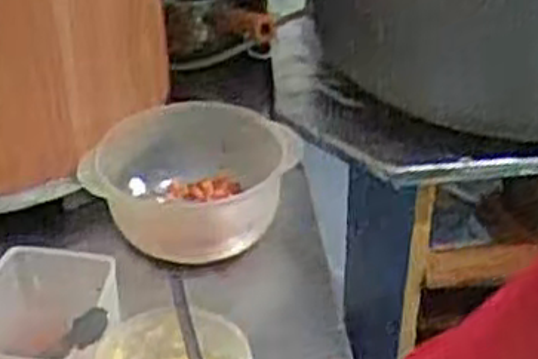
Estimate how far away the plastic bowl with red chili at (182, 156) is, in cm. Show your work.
Endpoints: (78, 162), (297, 162)
True size ≈ 19.6 cm
Size in the image = 297 - 78 = 219 px
Focal length ≈ 1000 px
Depth = focal length × true size / size in the image = 1000 × 19.6 / 219 = 89.5 cm
